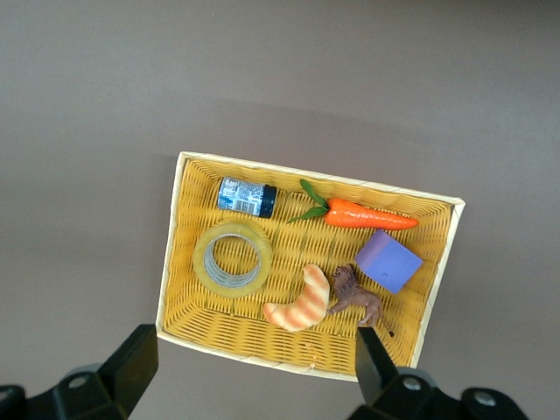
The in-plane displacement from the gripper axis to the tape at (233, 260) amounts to 5.5 cm left and 4.6 cm down.
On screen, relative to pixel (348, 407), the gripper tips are higher.
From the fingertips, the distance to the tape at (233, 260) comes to 32.1 cm.
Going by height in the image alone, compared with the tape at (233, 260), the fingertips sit lower.
